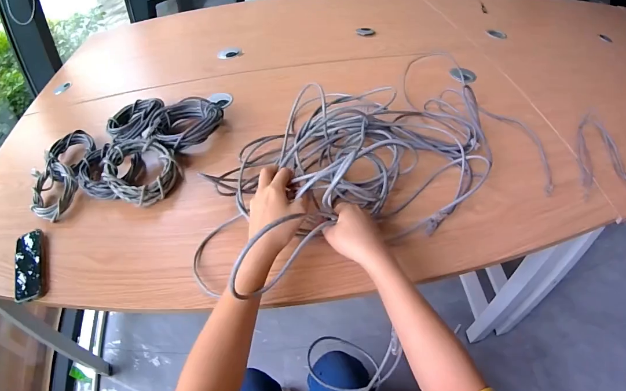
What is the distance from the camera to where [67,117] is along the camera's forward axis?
825 mm

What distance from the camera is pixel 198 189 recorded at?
1.958 ft

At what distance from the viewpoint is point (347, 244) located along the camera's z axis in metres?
0.406

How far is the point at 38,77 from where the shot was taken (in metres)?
0.954

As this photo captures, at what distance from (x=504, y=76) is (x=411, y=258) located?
59.9 cm

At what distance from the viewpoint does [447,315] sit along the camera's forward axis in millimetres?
1176

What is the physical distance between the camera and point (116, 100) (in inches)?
33.09

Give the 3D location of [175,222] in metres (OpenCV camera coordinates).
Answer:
(-0.219, 0.048, 0.542)

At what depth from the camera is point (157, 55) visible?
3.171 ft

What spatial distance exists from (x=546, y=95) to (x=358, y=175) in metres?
0.554

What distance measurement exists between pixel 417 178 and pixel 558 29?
1113 mm

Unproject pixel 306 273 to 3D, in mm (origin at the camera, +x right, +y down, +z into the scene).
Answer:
(-9, 107, 483)

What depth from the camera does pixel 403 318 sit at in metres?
0.349

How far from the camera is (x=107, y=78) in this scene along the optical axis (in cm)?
90.8

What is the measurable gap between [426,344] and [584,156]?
1.746 ft

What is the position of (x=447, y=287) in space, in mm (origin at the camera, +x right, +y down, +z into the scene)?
(454, 328, 1140)
